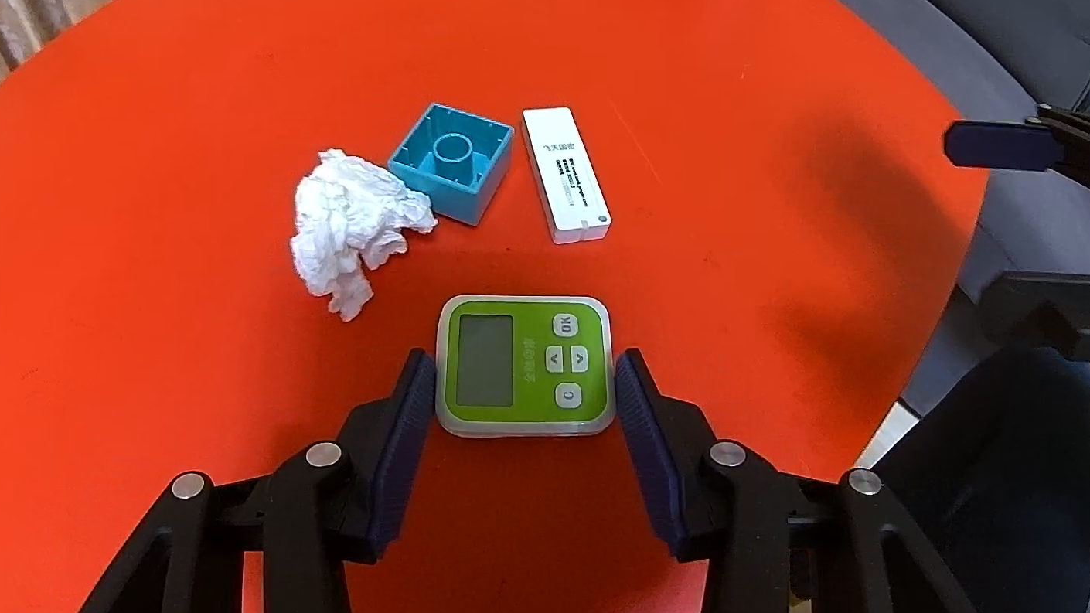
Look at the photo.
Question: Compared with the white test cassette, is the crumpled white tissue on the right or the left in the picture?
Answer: left

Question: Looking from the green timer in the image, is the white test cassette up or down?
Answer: up

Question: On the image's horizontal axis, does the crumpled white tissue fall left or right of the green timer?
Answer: left

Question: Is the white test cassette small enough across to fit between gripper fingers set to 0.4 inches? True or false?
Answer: false

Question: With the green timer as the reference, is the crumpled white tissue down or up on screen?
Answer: up

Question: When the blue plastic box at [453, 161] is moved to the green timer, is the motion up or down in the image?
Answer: down

